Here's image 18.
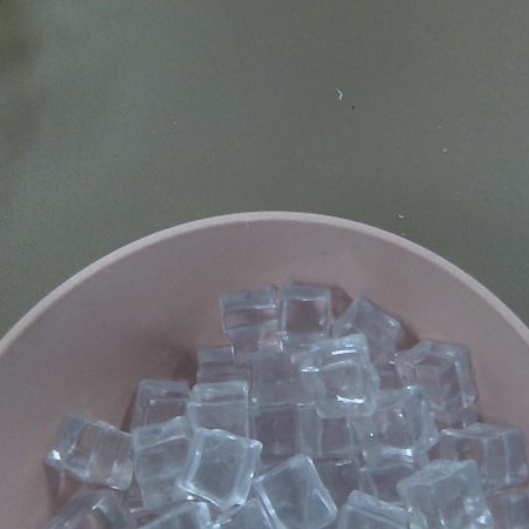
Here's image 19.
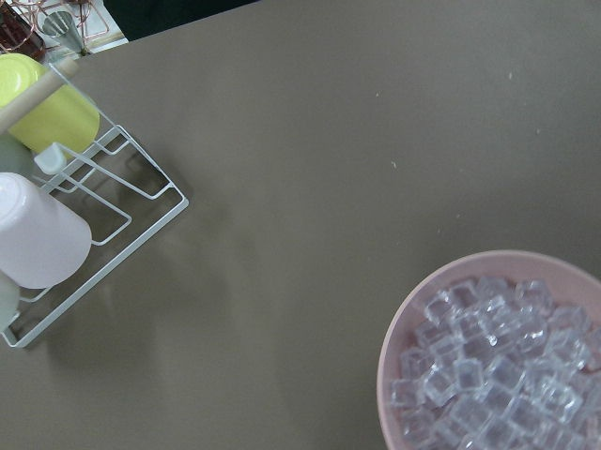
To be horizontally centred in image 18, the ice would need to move right.
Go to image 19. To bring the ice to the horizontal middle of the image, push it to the left.
